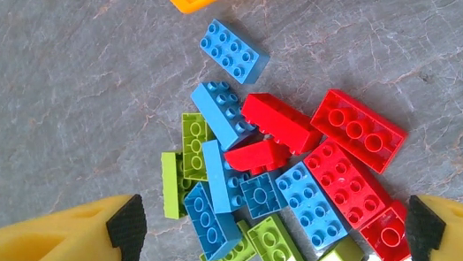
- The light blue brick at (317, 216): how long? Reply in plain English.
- End to end, the light blue brick at (317, 216) spans about 6.3 centimetres.
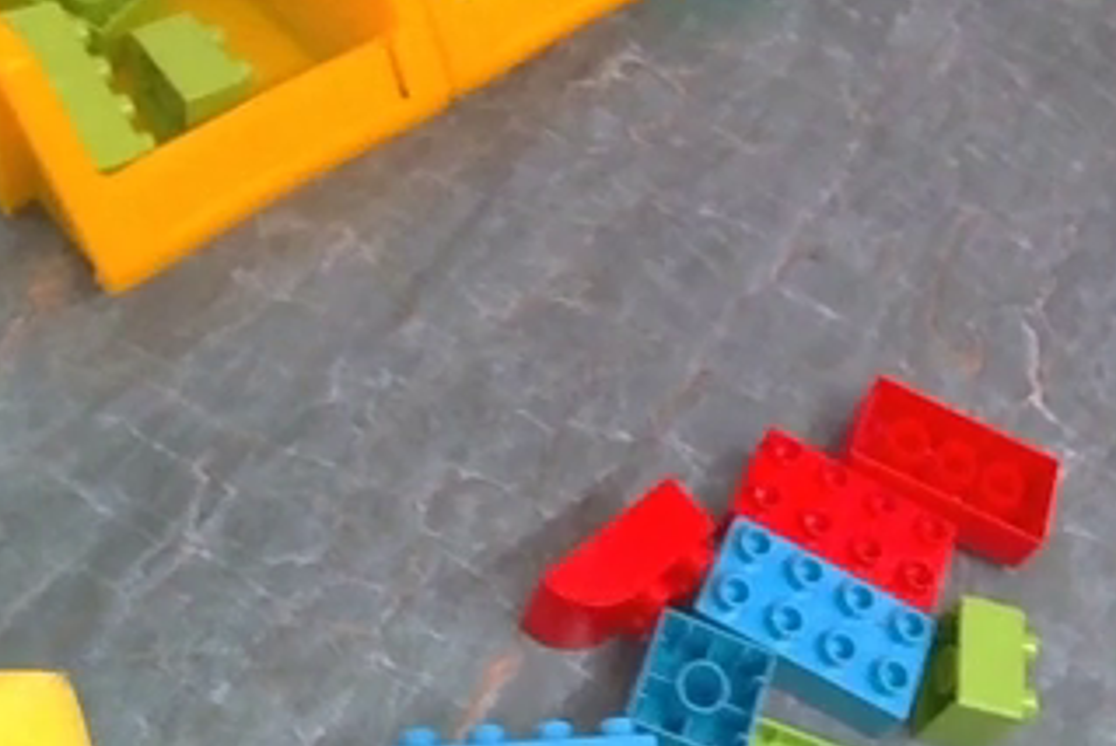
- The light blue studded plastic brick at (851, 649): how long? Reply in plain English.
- End to end, the light blue studded plastic brick at (851, 649) spans about 6.3 centimetres.
